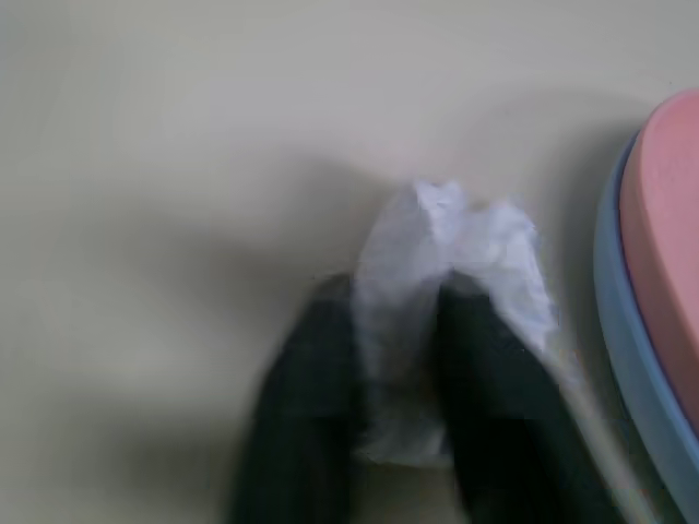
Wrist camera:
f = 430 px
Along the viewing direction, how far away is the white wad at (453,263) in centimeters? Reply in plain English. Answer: The camera is separated from the white wad at (453,263) by 8.8 cm.
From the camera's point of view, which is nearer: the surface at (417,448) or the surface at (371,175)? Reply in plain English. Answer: The nearer to the camera, of the surface at (417,448) and the surface at (371,175), is the surface at (417,448).
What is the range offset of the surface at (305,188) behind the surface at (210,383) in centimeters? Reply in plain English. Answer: The depth gap between the surface at (210,383) and the farther surface at (305,188) is 3.7 cm.
